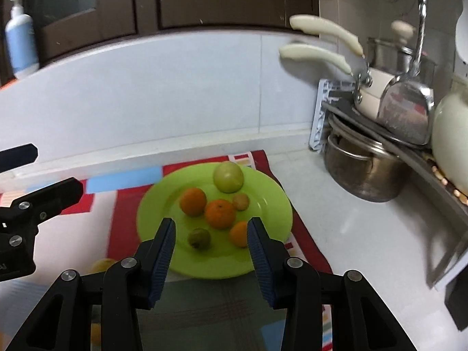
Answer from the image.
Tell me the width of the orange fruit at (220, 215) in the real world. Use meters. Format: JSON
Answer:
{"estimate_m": 0.040}
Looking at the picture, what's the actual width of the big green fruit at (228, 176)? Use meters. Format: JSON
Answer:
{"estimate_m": 0.048}
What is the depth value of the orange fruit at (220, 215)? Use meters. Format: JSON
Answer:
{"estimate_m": 0.264}
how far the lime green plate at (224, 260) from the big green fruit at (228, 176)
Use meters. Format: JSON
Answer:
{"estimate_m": 0.130}
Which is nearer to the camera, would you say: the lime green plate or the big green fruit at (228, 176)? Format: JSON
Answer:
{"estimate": "lime green plate"}
